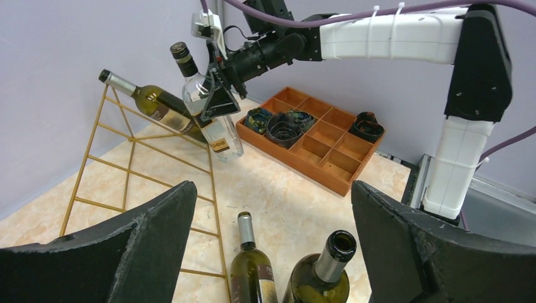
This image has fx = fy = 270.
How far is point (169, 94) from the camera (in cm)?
65.6
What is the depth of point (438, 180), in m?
0.43
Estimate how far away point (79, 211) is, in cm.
58.3
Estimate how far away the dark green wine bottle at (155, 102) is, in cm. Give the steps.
Real size ≈ 7.3 cm
Endpoints: (148, 117), (162, 89)
Size in the image = √((162 − 148)² + (117 − 89)²) = 31 px
Distance from the camera = focal length × real size ÷ size in the image = 270 × 7.3 ÷ 31 = 63.6 cm
